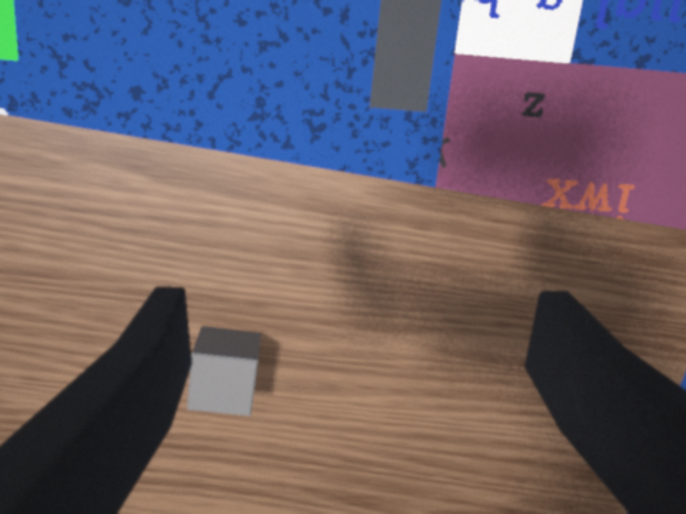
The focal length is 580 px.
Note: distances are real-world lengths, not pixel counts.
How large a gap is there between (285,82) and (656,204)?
0.186m

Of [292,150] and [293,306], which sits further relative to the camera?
[293,306]

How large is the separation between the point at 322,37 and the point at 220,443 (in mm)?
209

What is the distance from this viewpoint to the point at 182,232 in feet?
0.874

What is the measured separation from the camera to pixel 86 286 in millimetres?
270

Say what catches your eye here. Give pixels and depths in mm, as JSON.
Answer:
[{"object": "block", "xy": [223, 371], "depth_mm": 258}]

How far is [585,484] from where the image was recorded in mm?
333

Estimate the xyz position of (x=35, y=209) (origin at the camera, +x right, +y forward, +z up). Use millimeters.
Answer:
(-140, 257, 22)

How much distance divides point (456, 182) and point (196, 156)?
0.393ft

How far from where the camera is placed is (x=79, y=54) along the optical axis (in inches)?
9.40

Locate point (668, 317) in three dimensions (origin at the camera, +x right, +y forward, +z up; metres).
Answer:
(0.167, 0.303, -0.031)

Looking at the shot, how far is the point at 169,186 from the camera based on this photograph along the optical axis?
0.850ft

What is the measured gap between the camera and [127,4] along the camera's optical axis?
23.4 centimetres

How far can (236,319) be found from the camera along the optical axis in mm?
283

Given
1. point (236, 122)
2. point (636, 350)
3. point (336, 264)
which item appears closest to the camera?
point (236, 122)

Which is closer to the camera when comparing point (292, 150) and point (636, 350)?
point (292, 150)

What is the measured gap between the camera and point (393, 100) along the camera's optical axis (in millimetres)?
256

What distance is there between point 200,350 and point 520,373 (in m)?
0.166
